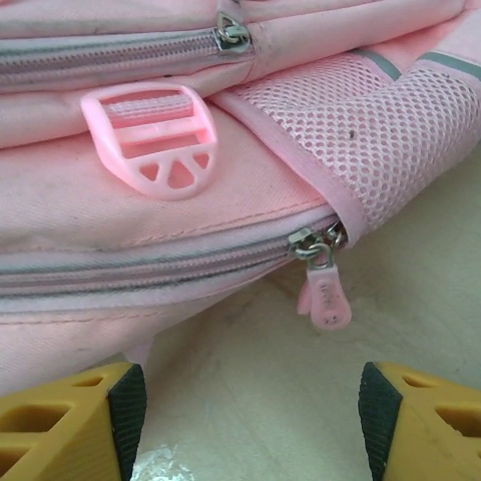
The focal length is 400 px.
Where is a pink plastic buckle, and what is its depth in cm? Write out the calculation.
Location: (153, 132)
Edge pixels: (97, 152), (214, 130)
Apparent span = sqrt((214 - 97)^2 + (152 - 130)^2) = 119 px
Real span: about 3.4 cm
Distance from the camera = focal length * real span / apparent span = 400 * 3.4 / 119 = 11.4 cm
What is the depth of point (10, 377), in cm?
10.7
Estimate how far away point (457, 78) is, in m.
0.152
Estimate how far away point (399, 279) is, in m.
0.195
